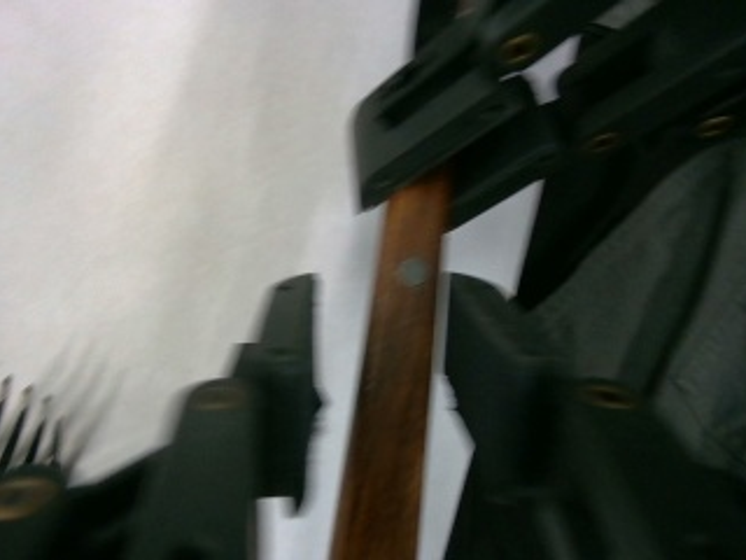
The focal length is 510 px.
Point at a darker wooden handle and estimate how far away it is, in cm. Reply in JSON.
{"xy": [376, 528], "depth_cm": 9.2}
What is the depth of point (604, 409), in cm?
6.7
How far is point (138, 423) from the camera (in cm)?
14.7
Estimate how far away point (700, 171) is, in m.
0.256
